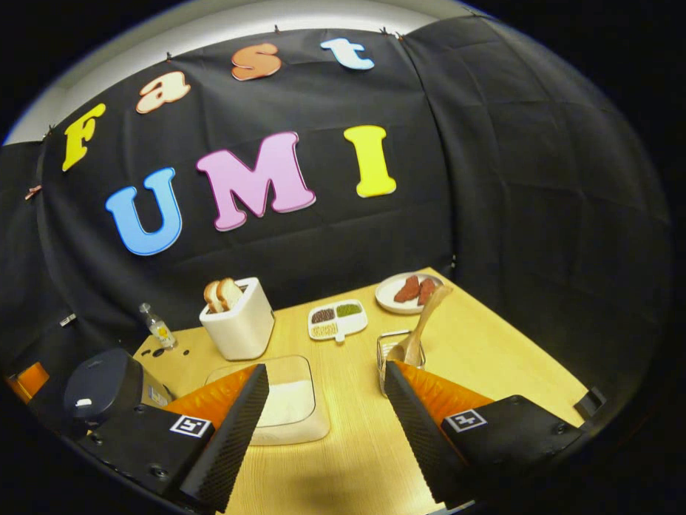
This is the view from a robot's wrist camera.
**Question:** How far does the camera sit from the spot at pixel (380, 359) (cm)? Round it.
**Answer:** 38

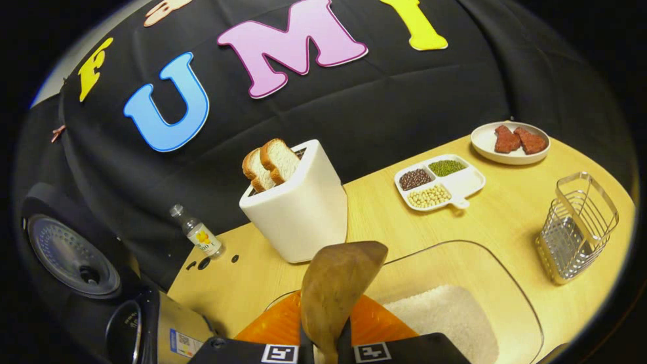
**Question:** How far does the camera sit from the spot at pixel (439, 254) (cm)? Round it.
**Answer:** 25

